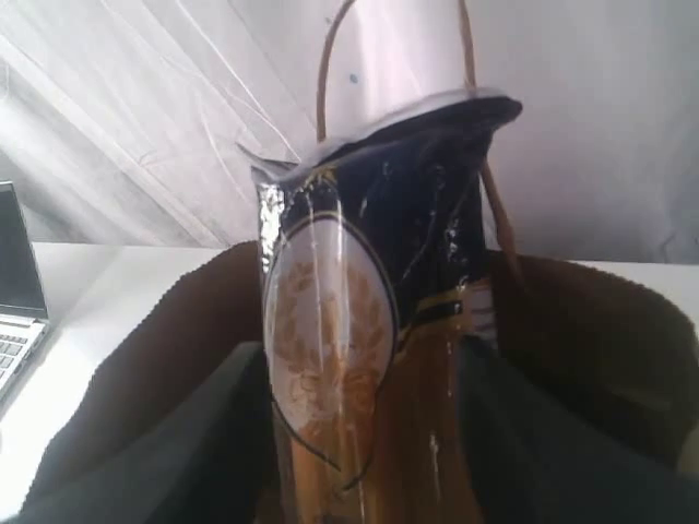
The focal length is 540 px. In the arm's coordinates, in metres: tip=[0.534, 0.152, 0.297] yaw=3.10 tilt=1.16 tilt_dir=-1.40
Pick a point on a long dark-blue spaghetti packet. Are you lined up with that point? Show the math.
Long dark-blue spaghetti packet: at (360, 274)
Going straight down, the gripper lands at: (416, 456)
Error right in the image ~ 0.001 m
Error up in the image ~ 0.034 m
Image right, in the arm's axes = (cos(yaw), sin(yaw)) = (cos(3.10), sin(3.10)) = (-0.999, 0.042)
Image up, in the arm's axes = (-sin(yaw), cos(yaw)) = (-0.042, -0.999)
Move = error right * image right + error up * image up = 0.001 * (-0.999, 0.042) + 0.034 * (-0.042, -0.999) = (-0.002, -0.034) m
Target = tip + move = (0.534, 0.152) + (-0.002, -0.034) = (0.532, 0.118) m
Length of the move = sqrt((-0.002)**2 + (-0.034)**2) = 0.034 m
Lined up (within 0.02 m)? 0.034 >= 0.02, so no
